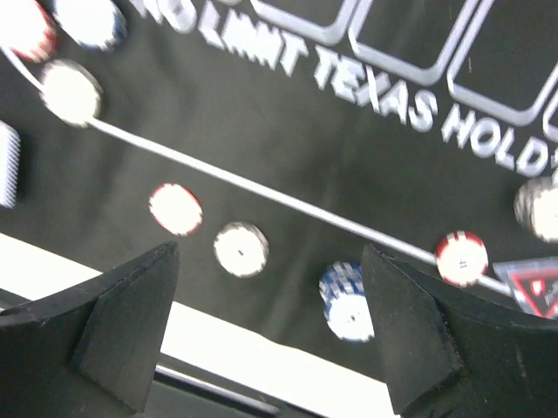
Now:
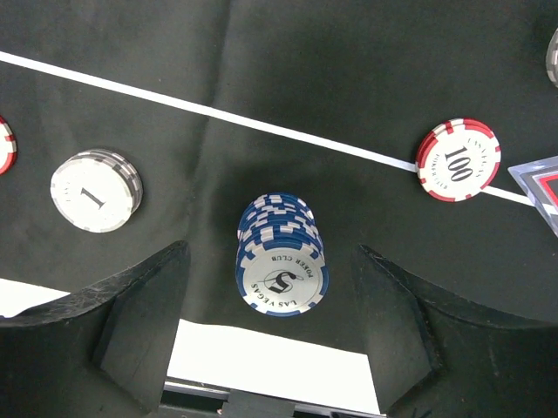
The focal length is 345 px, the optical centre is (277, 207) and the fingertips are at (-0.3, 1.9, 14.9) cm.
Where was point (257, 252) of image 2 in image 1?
[341, 296]
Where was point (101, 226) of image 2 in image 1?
[241, 273]
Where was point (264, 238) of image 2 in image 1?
[346, 288]
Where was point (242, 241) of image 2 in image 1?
[330, 288]
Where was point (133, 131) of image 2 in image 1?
[269, 217]
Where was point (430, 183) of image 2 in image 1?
[444, 270]
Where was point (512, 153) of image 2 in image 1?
[494, 257]
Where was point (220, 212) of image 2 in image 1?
[310, 268]
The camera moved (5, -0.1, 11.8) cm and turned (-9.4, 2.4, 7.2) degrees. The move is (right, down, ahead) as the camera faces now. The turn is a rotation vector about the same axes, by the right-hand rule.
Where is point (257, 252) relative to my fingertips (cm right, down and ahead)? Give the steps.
Match in image 1: (341, 296)
Lens distortion: small
Without the rotation = (341, 296) rotated by (9.4, -2.4, -7.2) degrees = (331, 230)
Parallax in x = 331 - 257 = 74 px
Pixels from centre = 331 - 277 = 54 px
Depth = (focal length × move right - pixels from centre × move ahead) / parallax = (345 × 5 - 54 × 11.8) / 74 = (1725 - 637.2) / 74 = 1087.8 / 74 = 14.7 cm
Right of the camera = (x - centre x) × depth / focal length = (257 - 277) × 14.7 / 345 = -0.9 cm
Down from the camera = (y - centre y) × depth / focal length = (252 - 207) × 14.7 / 345 = 1.9 cm
From the fingertips = (right, down, depth) - fingertips = (-0.9, 1.9, 14.7) - (-0.3, 1.9, 14.9) = (-0.6, 0.0, -0.2) cm
Between the fingers? yes
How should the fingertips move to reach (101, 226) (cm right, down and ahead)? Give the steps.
Match in image 1: (241, 273)
Lens distortion: small
Without the rotation = (241, 273) rotated by (9.4, -2.4, -7.2) degrees = (232, 221)
Parallax in x = 232 - 101 = 131 px
Pixels from centre = 232 - 277 = -45 px
Depth = (focal length × move right - pixels from centre × move ahead) / parallax = (345 × 5 - (-45) × 11.8) / 131 = (1725 - (-531)) / 131 = 2256 / 131 = 17.2 cm
Right of the camera = (x - centre x) × depth / focal length = (101 - 277) × 17.2 / 345 = -8.8 cm
Down from the camera = (y - centre y) × depth / focal length = (226 - 207) × 17.2 / 345 = 0.9 cm
From the fingertips = (right, down, depth) - fingertips = (-8.8, 0.9, 17.2) - (-0.3, 1.9, 14.9) = (-8.5, -1.0, 2.3) cm
Between the fingers? no
